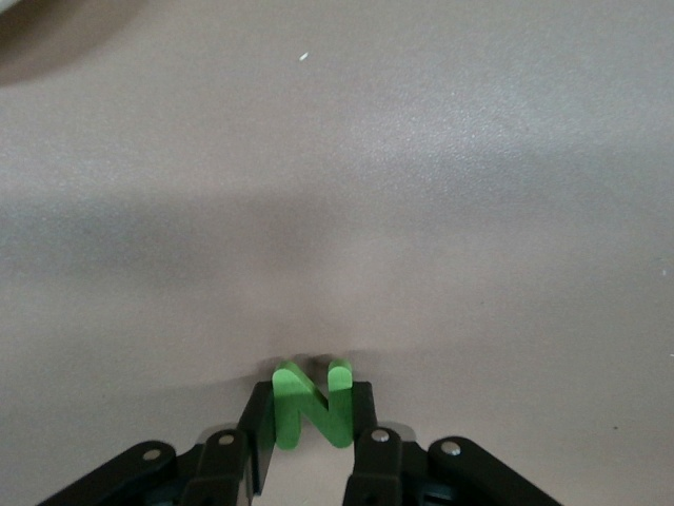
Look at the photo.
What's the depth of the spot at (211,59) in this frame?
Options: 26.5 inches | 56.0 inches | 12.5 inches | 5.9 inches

5.9 inches

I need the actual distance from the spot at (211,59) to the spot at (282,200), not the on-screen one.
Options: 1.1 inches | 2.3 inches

2.3 inches

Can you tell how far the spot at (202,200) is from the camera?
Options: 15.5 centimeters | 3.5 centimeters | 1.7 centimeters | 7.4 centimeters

15.5 centimeters

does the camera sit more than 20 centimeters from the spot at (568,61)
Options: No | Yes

No

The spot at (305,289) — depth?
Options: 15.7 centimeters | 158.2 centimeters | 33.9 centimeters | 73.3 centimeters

15.7 centimeters

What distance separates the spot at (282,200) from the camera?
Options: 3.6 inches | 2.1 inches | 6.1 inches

6.1 inches

